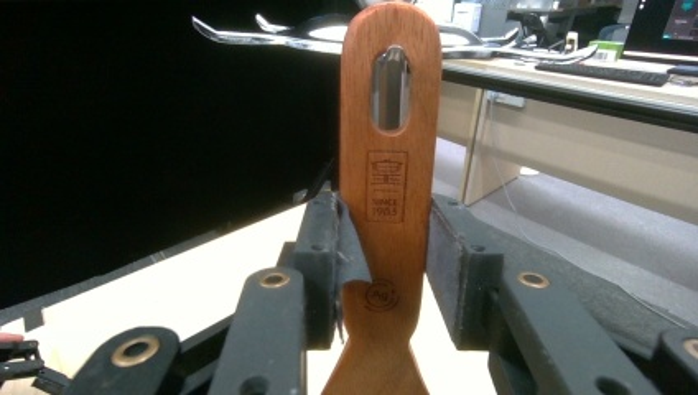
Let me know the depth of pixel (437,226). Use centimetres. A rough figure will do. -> 9
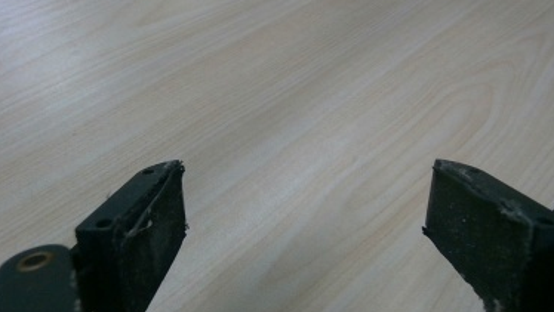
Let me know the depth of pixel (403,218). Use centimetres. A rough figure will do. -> 14
